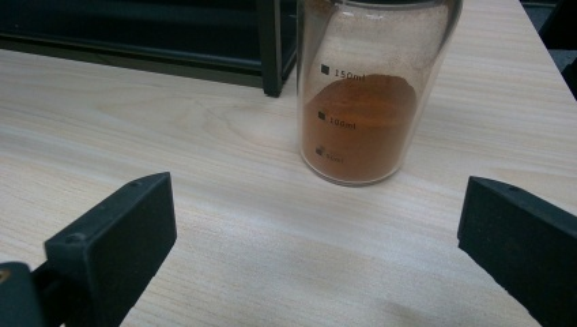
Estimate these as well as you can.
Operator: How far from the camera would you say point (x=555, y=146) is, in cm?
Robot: 23.0
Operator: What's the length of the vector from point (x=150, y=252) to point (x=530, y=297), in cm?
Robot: 9.7
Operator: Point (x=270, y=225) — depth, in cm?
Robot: 18.6
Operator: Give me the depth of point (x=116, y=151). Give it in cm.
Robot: 23.4
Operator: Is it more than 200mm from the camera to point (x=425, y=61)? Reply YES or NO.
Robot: NO
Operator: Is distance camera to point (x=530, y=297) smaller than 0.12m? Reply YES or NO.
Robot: YES
